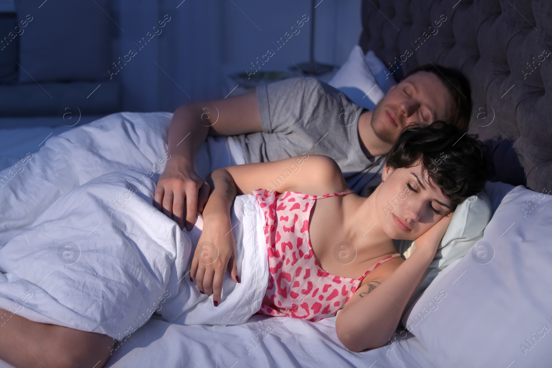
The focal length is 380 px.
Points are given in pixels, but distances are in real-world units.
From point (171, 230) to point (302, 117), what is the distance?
649mm

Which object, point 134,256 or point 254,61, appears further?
point 254,61

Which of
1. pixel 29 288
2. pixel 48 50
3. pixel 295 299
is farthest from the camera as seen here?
pixel 48 50

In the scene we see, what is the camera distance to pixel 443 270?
92 centimetres

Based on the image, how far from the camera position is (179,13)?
2.30m

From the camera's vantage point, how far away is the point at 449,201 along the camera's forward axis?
0.91 meters

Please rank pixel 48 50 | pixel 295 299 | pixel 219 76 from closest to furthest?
pixel 295 299
pixel 48 50
pixel 219 76

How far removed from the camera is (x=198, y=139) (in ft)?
4.11

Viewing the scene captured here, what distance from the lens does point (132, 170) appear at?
1050 mm

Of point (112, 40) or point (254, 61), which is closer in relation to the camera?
point (112, 40)

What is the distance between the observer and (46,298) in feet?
2.38

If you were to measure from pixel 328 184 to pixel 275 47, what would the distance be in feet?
6.19

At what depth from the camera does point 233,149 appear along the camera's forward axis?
52.3 inches

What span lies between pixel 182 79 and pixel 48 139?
4.35 feet

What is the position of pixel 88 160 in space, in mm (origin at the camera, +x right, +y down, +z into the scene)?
(-542, -68, 1107)

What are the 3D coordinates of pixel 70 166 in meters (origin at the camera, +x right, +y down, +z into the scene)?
(-0.59, -0.05, 1.10)

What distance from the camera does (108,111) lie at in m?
2.11

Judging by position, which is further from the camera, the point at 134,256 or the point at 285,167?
the point at 285,167

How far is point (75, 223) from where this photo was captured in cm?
85

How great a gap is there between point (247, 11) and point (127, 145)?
1700mm

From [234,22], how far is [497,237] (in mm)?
2193

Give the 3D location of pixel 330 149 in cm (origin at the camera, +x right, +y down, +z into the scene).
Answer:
(19, -12, 133)

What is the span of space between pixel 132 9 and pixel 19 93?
0.77m
